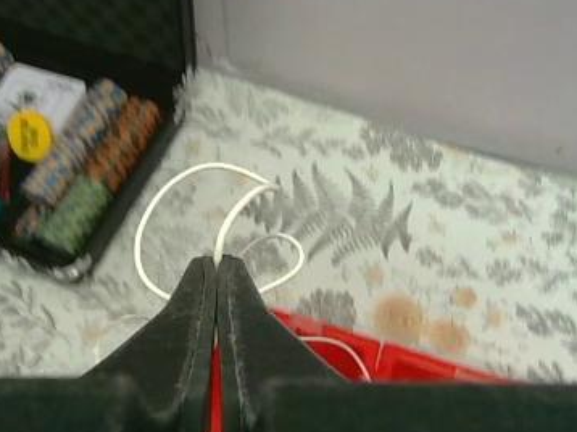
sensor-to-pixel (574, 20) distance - 47.3 centimetres.
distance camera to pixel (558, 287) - 54.1 centimetres.
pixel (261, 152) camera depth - 61.2 centimetres.
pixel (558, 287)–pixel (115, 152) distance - 39.5 centimetres.
